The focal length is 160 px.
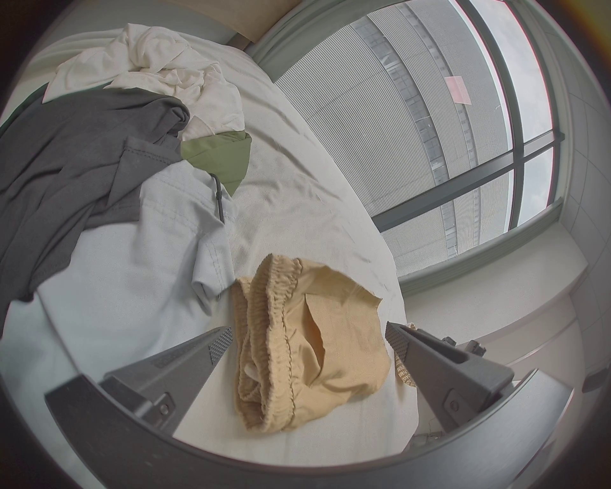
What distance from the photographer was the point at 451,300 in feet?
4.675

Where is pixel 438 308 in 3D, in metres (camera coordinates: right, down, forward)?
(1.528, 0.734, 1.481)

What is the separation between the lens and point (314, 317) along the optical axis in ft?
0.613

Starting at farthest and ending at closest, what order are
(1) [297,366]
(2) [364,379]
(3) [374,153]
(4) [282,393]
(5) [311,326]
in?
(3) [374,153]
(2) [364,379]
(5) [311,326]
(1) [297,366]
(4) [282,393]

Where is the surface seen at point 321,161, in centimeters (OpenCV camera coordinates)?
(7.3, -35.7, 66.1)

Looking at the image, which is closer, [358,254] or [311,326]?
[311,326]

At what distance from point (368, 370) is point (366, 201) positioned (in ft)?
4.204

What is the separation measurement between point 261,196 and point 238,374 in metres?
0.241

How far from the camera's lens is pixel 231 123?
0.648 ft

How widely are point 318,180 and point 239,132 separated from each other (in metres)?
0.315

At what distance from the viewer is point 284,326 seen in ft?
0.427

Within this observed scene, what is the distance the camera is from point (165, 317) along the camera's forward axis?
3.66 inches

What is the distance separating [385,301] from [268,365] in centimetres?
67.3

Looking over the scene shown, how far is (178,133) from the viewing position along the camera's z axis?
0.134 metres

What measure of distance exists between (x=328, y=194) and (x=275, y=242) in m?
0.336

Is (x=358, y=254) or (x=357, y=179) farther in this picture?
(x=357, y=179)

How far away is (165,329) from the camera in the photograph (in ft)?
0.296

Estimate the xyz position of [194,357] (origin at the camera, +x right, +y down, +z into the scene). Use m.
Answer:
(-0.046, 0.047, 0.052)

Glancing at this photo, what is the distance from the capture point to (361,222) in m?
0.794

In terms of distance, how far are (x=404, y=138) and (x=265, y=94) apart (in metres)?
0.965

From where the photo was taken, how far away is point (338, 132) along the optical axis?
958mm

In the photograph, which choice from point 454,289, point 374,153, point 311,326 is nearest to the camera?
point 311,326

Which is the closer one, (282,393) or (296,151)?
(282,393)
